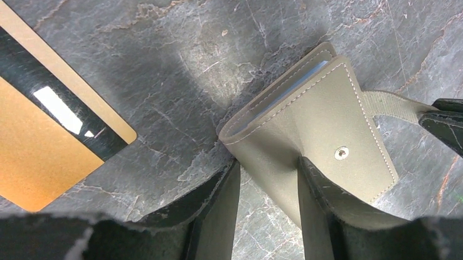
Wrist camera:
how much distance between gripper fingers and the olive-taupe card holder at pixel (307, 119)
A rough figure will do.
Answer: 3 cm.
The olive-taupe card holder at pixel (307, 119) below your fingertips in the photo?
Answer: No.
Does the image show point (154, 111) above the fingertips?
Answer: Yes.
